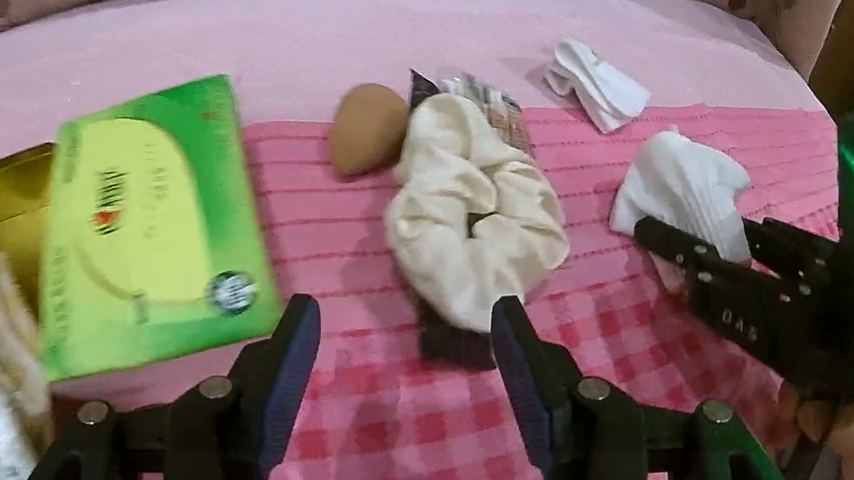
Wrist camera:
Does a leftward nudge carry the green tissue pack toward the centre or away from the centre of the image? Format: JSON
Answer: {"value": "away from the centre"}
Reading the image from left to right, which do you come to first, the cream scrunchie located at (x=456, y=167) or the green tissue pack? Format: JSON
Answer: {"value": "the green tissue pack"}
If you slide a sheet of paper up over the printed photo from its bottom edge, which of the green tissue pack or the cream scrunchie gets hidden first? Format: JSON
Answer: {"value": "the green tissue pack"}
If the photo were read like a map with north at the top, which of the cream scrunchie or the green tissue pack would be further south? Format: JSON
Answer: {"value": "the green tissue pack"}
